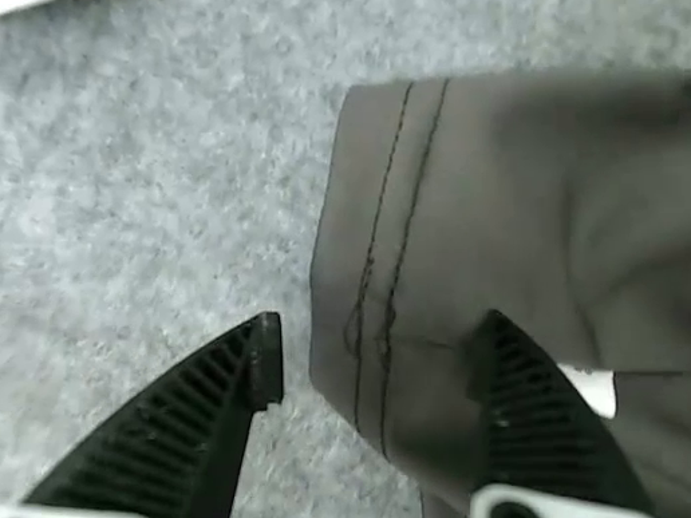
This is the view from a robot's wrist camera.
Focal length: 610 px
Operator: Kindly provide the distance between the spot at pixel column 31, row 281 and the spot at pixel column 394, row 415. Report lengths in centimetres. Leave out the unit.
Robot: 8.9
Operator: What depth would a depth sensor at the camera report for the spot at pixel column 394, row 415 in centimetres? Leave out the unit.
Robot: 14.3
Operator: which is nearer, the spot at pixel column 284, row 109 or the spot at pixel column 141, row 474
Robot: spot at pixel column 141, row 474
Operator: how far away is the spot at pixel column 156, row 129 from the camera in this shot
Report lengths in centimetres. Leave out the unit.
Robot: 12.9
